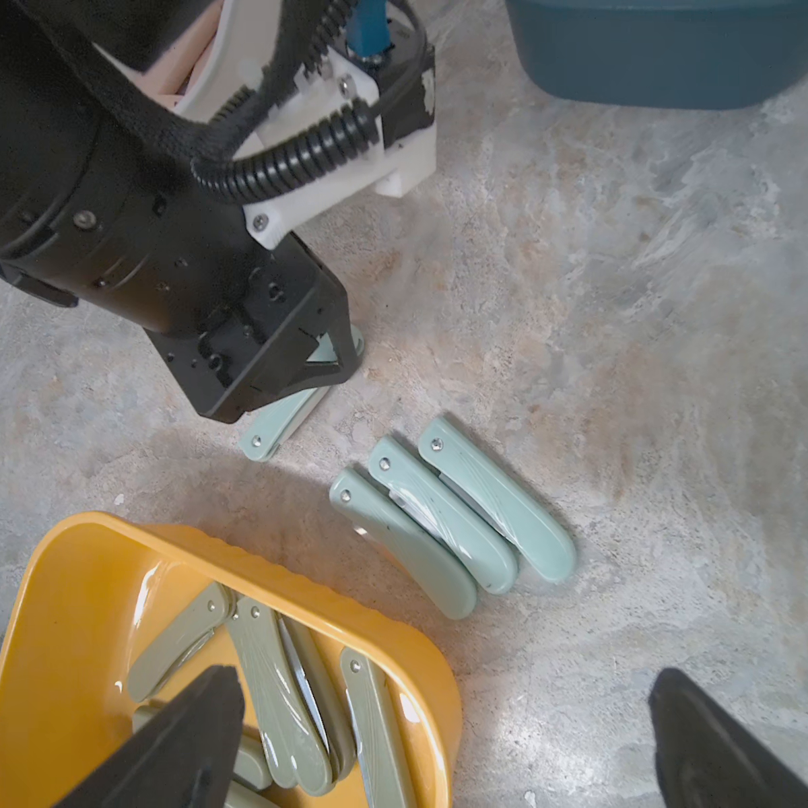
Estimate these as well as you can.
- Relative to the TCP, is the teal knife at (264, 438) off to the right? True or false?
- False
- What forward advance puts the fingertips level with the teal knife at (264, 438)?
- Approx. 18.4 centimetres
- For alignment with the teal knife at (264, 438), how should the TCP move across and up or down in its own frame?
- Left: 11.2 centimetres, then down: 4.6 centimetres
